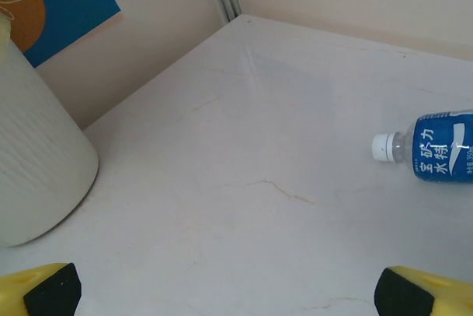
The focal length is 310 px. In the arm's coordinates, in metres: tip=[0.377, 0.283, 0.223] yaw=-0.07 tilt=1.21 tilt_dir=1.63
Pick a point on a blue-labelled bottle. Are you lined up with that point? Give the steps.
Blue-labelled bottle: pixel (436, 147)
Going straight down, the gripper lands: below the picture
Error right in the picture ~ 0.145 m
Error up in the picture ~ 0.157 m
Picture right, in the arm's axes = (cos(yaw), sin(yaw)) = (cos(-0.07), sin(-0.07)) = (0.998, -0.070)
Picture up, in the arm's axes = (-sin(yaw), cos(yaw)) = (0.070, 0.998)
Move = error right * picture right + error up * picture up = 0.145 * (0.998, -0.070) + 0.157 * (0.070, 0.998) = (0.156, 0.147) m
New position = tip + move = (0.377, 0.283) + (0.156, 0.147) = (0.533, 0.430) m
Distance to move = sqrt(0.156**2 + 0.147**2) = 0.214 m
Lined up (within 0.02 m)? 0.214 >= 0.02, so no
